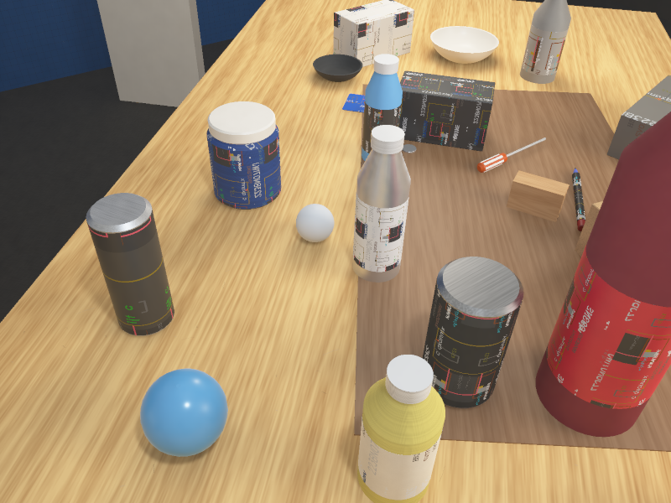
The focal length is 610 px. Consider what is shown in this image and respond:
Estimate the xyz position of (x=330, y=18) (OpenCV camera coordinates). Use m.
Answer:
(-0.011, -0.461, 1.205)

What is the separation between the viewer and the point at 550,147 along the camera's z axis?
2.794 feet

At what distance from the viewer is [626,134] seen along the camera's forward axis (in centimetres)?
80.7

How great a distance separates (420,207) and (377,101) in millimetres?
141

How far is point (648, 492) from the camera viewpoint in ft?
1.55

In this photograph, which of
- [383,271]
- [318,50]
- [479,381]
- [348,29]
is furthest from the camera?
[318,50]

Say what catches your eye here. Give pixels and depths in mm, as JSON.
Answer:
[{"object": "block", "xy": [537, 195], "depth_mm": 715}, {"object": "box", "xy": [445, 110], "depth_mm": 813}, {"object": "bottle", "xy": [400, 432], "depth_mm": 397}, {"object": "bowl", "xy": [337, 67], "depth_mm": 1022}]

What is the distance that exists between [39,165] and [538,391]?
2.41 metres

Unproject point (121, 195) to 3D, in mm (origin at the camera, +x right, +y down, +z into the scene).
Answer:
(-183, -48, 522)

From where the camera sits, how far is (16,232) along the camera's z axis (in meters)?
2.15

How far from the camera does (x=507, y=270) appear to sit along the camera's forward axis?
47.7cm

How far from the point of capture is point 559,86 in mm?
998

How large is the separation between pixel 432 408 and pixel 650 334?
162mm

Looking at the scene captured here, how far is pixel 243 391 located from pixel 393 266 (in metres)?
0.20

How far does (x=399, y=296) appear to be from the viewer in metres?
0.62

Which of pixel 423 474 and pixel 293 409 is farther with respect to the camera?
pixel 293 409

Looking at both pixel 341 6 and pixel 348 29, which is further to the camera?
pixel 341 6

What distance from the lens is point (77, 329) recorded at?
583mm
